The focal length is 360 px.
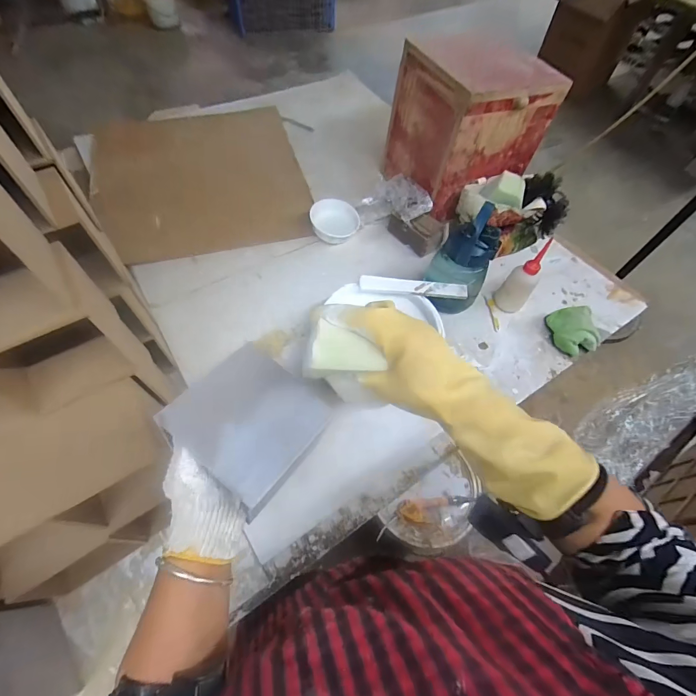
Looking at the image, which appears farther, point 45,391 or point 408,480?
point 408,480

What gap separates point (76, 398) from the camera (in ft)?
1.306

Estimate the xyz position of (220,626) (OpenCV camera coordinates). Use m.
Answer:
(-0.101, 0.221, 0.286)

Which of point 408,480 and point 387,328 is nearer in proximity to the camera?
point 387,328

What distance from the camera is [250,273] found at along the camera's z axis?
0.802 m

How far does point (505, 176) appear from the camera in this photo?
78.0 cm

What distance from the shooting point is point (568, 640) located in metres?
0.193

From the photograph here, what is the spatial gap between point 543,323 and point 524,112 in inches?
16.74

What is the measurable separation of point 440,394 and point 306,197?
0.792 meters

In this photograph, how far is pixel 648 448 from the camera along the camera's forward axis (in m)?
1.291

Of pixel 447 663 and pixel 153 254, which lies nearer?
pixel 447 663

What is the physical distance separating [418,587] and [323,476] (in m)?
0.385

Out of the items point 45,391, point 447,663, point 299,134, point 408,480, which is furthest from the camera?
point 299,134

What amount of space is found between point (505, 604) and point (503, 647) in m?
0.028

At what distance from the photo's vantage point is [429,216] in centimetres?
86.1

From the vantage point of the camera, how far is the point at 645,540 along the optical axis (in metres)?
0.267

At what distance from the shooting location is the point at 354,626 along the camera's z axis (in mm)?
219

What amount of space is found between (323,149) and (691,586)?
3.771ft

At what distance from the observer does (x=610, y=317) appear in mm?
774

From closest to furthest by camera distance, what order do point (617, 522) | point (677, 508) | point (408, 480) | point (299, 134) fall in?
point (617, 522) < point (408, 480) < point (677, 508) < point (299, 134)

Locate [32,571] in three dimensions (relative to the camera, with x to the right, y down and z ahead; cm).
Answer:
(-36.1, 25.5, 41.1)

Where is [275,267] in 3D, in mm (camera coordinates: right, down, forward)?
(-163, -181, 813)
